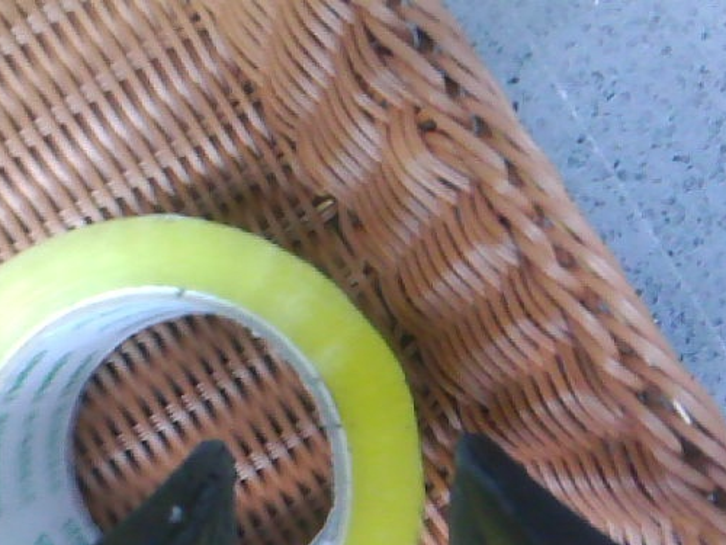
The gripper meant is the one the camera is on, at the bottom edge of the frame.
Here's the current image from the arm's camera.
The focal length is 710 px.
How far in front of the end effector tip, along its axis, is the brown wicker basket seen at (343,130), in cm?
8.6

how much do we translate the arm in the plane normal to the approach direction to target the brown wicker basket
Give it in cm.
right: 0.3, up: 5.3

